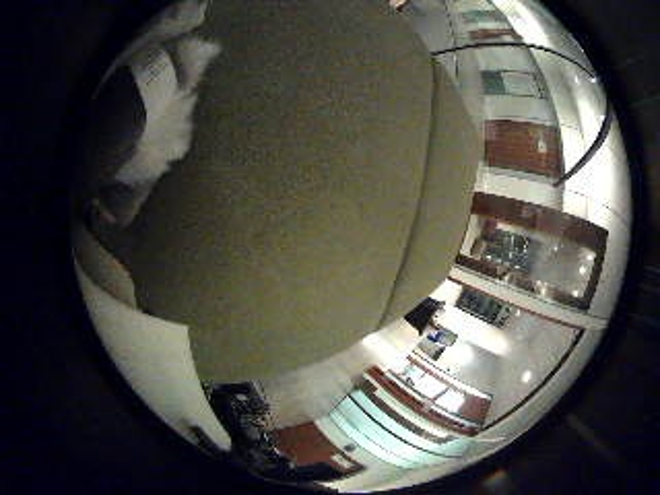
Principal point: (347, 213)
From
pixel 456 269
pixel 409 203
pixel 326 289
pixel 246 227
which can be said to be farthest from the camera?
pixel 456 269

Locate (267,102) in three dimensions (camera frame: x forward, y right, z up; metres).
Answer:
(0.097, -0.066, 0.087)

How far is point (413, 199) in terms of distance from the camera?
0.839ft

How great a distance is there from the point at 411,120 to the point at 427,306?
198.0 centimetres

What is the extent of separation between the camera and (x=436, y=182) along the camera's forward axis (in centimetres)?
29.9

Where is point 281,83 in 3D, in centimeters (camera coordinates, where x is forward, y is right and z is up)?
(9.8, -5.7, 10.7)

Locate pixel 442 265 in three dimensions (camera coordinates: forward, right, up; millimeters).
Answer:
(503, 343, -198)

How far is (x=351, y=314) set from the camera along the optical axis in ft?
0.750

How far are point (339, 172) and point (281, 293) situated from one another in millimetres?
142

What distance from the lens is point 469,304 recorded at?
4307mm

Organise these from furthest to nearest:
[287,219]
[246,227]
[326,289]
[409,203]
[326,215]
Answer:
[409,203]
[326,289]
[326,215]
[287,219]
[246,227]

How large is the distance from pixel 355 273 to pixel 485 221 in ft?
17.228

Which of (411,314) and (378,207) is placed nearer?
(378,207)

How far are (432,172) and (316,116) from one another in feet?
0.807

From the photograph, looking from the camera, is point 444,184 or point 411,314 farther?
point 411,314

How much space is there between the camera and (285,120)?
0.362 feet

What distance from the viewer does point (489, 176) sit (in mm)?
1289

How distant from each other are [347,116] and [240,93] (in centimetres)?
10.2

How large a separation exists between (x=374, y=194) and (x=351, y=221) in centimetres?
4.6

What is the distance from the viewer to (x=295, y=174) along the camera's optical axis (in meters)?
0.128

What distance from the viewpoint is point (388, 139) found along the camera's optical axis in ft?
0.612

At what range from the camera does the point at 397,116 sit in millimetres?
187

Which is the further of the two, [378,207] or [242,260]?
[378,207]
